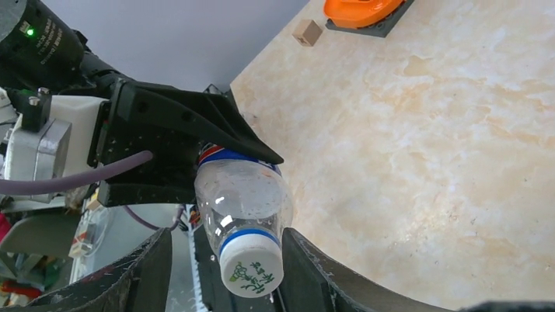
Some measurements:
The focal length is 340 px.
moving the white cap seen at <251, 254> right: does that increase its distance from the gripper?
[1] No
[2] Yes
[2] Yes

is the bottle too far away for the fingertips if they can only reach 3 cm?
[1] Yes
[2] No
[1] Yes

On the screen, to get to the bottle, which vertical direction does the white cap seen at <251, 254> need to take?
[1] up
[2] down
[1] up

